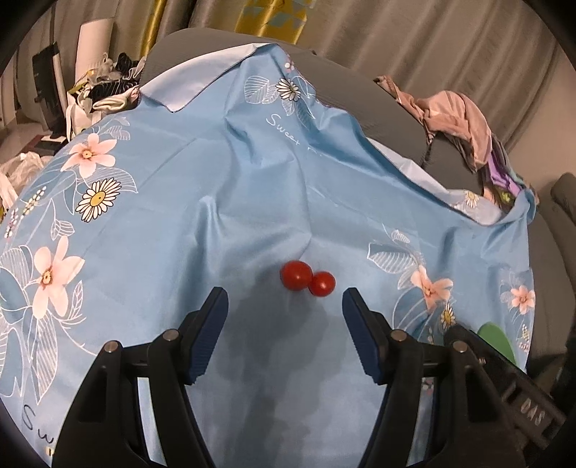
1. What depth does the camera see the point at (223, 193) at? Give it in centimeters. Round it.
23
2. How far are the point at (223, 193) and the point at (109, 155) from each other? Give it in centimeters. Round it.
21
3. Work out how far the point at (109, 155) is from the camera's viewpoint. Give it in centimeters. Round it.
23
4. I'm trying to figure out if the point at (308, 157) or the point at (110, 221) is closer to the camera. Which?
point at (110, 221)
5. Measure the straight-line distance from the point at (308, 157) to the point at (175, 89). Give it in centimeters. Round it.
33
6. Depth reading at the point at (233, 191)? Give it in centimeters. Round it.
25
